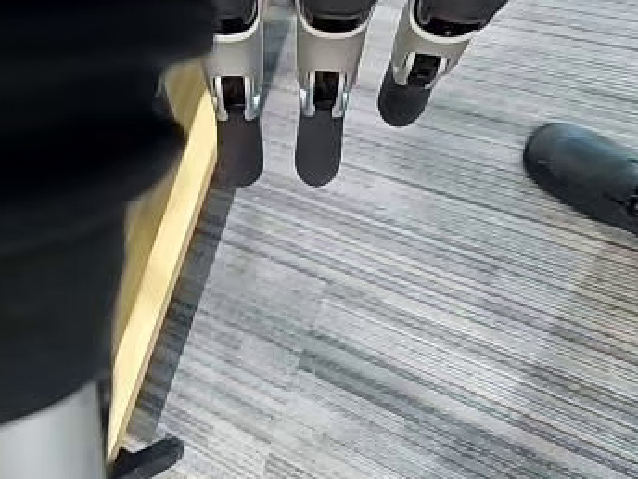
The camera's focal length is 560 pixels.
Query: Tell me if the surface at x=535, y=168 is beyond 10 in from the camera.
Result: yep
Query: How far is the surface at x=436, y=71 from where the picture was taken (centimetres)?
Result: 14.4 cm
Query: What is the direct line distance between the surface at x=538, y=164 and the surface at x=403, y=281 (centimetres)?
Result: 16.6 cm
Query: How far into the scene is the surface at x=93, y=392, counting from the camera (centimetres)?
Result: 6.1 cm
